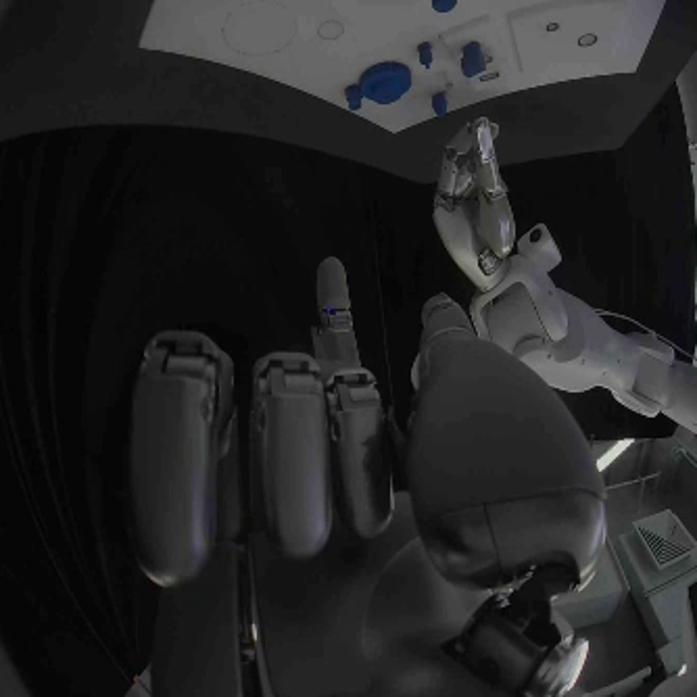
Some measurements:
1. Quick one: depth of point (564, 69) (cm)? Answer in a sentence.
Along the camera's viewing axis, point (564, 69) is 20.4 centimeters out.
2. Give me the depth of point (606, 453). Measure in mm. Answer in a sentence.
Point (606, 453) appears at a camera distance of 1199 millimeters.
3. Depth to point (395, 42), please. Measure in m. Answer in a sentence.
Relative to the camera, point (395, 42) sits at a depth of 0.207 meters.
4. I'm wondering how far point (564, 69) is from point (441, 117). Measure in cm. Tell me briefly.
Straight-line distance, point (441, 117) to point (564, 69): 20.6 centimeters.
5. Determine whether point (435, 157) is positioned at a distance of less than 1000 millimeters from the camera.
Yes
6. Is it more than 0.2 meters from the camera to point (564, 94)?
Yes
